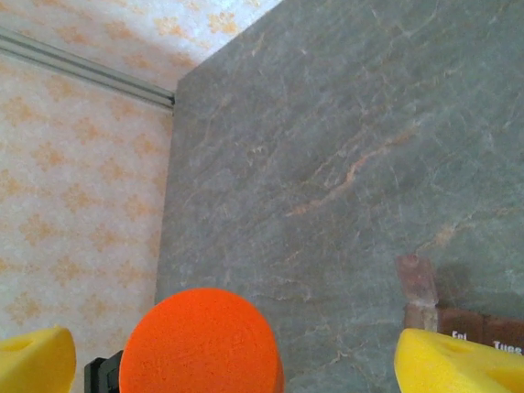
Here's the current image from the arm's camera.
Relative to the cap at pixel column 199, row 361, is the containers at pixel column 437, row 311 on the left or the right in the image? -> right
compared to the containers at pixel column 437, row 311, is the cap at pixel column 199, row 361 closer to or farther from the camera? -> closer
